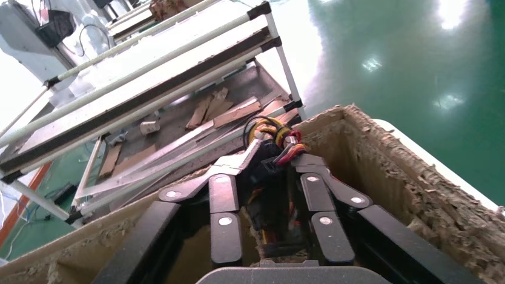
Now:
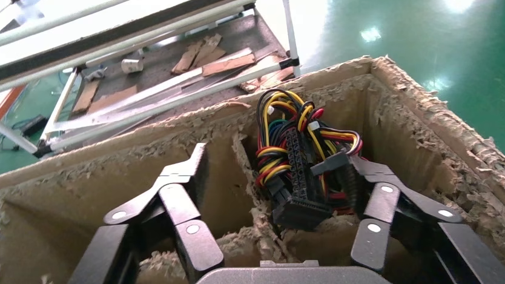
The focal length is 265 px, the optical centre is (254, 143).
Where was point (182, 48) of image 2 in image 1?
[193, 104]
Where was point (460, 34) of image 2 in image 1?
[455, 53]
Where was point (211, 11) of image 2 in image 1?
[216, 71]
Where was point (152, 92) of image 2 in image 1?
[169, 149]
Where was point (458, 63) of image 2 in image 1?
[459, 80]
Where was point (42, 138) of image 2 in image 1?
[73, 204]
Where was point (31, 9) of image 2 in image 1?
[63, 92]
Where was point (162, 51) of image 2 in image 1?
[176, 110]
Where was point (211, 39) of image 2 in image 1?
[219, 93]
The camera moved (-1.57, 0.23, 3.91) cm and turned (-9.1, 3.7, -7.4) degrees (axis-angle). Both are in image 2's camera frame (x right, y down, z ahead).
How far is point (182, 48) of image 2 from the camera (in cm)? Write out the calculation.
Same point in image 1: (193, 104)
Lens distortion: small
With the camera's turn undone = (193, 104) rotated by (9.1, -3.7, 7.4) degrees = (181, 49)
Shift in x = 181 - 182 = -1 px, too small to triangulate
Depth by eye ≈ 146.4 cm
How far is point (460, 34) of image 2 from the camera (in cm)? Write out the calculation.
Same point in image 1: (455, 53)
Lens distortion: small
With the camera's turn undone = (455, 53) rotated by (9.1, -3.7, 7.4) degrees = (453, 36)
Shift in x = 453 - 460 = -7 px, too small to triangulate
Depth by eye ≈ 163.3 cm
